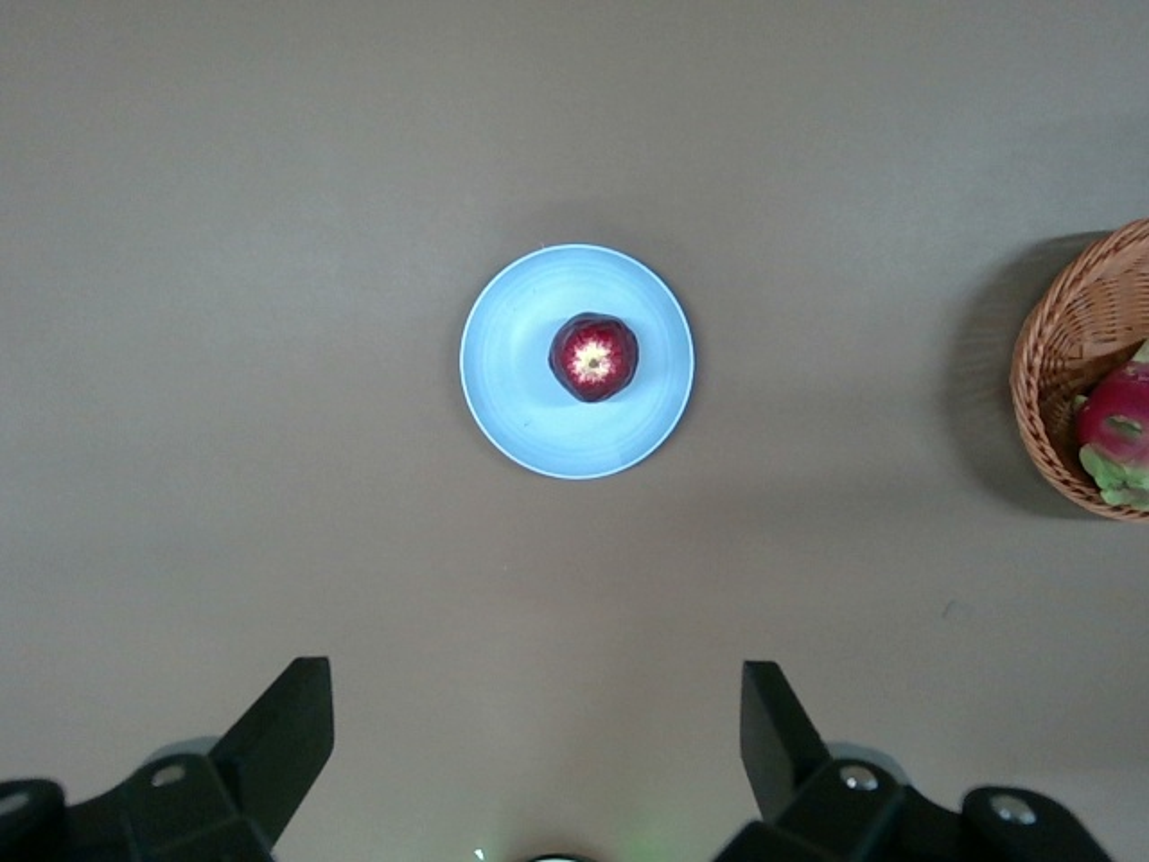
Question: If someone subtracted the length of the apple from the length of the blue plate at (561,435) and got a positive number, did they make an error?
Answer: no

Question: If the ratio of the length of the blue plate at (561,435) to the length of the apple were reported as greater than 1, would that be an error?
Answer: no

